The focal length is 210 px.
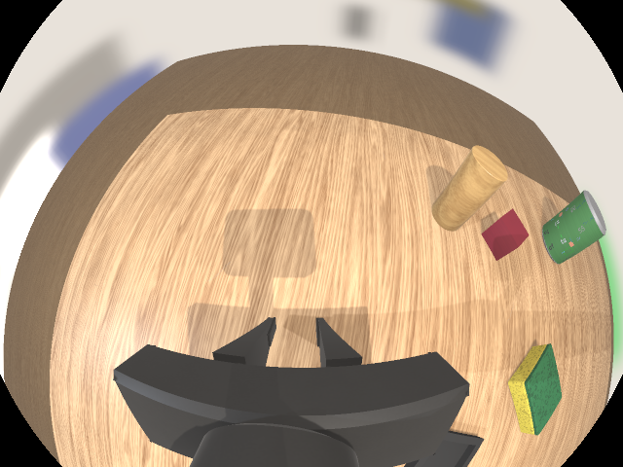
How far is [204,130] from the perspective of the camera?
10.83 inches

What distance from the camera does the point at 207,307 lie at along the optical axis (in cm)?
15.9

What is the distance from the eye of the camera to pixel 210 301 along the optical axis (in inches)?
6.38

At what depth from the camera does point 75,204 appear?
1216 millimetres

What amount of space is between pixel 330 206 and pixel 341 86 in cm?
238.4

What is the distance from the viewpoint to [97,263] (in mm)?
171

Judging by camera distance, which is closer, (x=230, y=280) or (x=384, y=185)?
(x=230, y=280)

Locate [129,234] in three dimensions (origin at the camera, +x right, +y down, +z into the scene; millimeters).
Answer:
(-218, 2, 190)

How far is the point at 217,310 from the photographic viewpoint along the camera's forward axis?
0.520ft

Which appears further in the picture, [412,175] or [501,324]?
[412,175]

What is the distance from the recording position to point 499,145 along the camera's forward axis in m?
1.658

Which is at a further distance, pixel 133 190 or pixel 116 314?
pixel 133 190

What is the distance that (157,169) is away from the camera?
0.239 meters

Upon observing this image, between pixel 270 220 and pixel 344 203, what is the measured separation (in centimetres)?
7.5

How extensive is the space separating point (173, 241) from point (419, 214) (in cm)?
25.8

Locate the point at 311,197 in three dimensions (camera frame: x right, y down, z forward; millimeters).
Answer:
(0, -36, 212)

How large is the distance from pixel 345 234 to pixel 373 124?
0.647 feet
